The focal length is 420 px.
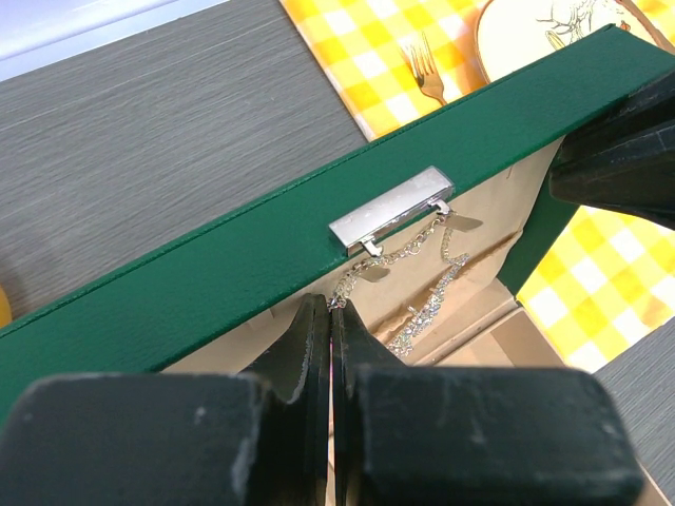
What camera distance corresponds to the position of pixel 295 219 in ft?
0.35

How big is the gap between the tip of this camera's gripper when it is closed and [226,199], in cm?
20.6

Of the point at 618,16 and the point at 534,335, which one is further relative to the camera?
the point at 618,16

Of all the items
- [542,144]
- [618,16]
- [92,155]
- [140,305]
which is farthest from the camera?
[618,16]

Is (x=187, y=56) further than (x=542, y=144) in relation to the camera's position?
Yes

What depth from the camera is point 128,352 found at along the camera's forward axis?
0.09m

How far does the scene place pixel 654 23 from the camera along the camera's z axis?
445 millimetres

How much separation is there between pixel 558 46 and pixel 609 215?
176mm

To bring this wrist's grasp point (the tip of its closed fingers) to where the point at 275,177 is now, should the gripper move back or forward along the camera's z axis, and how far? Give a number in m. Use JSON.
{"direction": "forward", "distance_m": 0.188}

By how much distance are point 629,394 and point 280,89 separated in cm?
38.2

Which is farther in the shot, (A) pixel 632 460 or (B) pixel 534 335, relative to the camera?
(B) pixel 534 335

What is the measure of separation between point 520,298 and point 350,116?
20.9 centimetres

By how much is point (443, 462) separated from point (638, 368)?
1.277 ft

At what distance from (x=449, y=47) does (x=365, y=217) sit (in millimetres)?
361

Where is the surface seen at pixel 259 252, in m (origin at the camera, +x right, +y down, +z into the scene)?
(-0.020, -0.001, 0.104)

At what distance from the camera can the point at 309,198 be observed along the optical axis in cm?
11.1

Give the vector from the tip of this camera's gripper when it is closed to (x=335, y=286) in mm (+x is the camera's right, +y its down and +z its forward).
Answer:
(3, -8, -17)

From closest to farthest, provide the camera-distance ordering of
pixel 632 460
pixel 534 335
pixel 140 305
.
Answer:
pixel 632 460, pixel 140 305, pixel 534 335

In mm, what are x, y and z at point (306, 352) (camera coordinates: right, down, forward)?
(-7, 22, 92)

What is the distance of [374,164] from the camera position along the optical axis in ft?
0.38

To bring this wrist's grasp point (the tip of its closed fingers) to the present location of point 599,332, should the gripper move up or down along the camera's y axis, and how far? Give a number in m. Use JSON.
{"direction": "down", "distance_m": 0.044}

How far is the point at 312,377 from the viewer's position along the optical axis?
0.257ft

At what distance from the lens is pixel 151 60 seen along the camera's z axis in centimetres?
35.4

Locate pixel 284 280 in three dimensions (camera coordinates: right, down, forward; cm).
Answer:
(-1.3, 0.6, 10.0)

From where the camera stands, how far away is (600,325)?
1.086ft

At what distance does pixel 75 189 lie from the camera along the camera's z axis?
0.31 meters

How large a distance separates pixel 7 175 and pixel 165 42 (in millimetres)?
168
